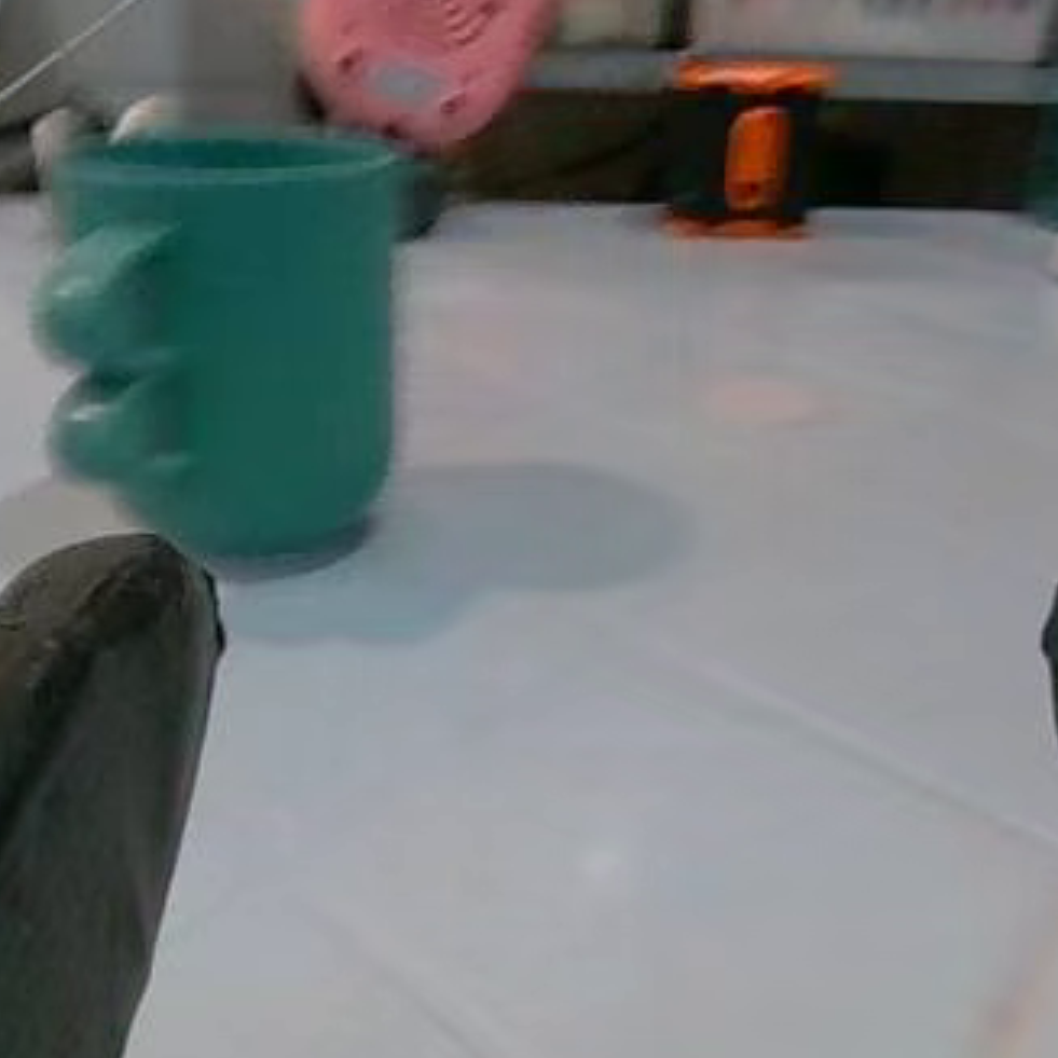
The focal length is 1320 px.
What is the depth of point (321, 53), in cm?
70.2
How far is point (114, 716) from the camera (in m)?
0.08
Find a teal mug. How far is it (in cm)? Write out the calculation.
Location: (218, 289)
Endpoints: (39, 338), (388, 348)
Size in the image = √((388 - 39)² + (348 - 338)²) = 349 px
Actual size ≈ 7.9 cm
Distance = focal length × actual size / size in the image = 1320 × 7.9 / 349 = 29.9 cm
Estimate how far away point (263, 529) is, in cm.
31.2
